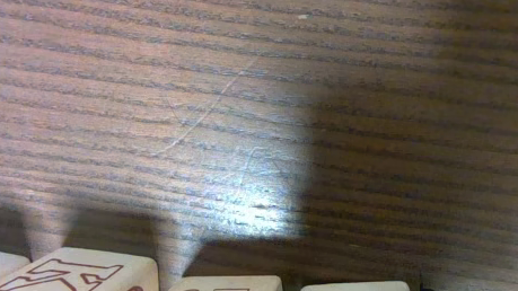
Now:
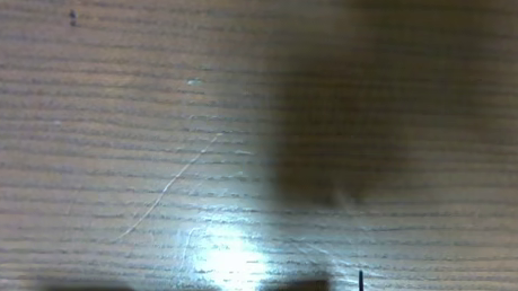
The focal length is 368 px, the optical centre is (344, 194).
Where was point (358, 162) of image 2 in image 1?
[488, 73]
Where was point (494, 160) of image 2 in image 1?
out of view
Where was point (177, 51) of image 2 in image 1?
out of view
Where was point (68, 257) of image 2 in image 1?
[101, 170]
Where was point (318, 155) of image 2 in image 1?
[434, 57]
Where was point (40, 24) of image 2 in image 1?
out of view
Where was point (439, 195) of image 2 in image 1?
out of view
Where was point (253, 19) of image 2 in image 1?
out of view
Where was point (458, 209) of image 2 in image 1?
out of view
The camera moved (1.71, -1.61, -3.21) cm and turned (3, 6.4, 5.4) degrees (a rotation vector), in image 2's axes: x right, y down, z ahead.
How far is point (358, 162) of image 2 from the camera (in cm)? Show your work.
In image 1: (488, 73)
Lens distortion: small
With the camera's turn undone = (488, 73) rotated by (-3, -6.4, -5.4) degrees = (430, 87)
Disparity in y = 87 − 162 = -75 px
Pixels from centre = 87 − 194 = -107 px
Depth = (focal length × move down − pixels from centre × move ahead) / disparity = (368 × (-1.61) − (-107) × (-3.21)) / (-75) = (-592.48 − 343.47) / (-75) = -935.95 / (-75) = 12.5 cm
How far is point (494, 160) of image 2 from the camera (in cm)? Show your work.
In image 1: out of view, so can't triangulate
Depth by eye ≈ 12.7 cm
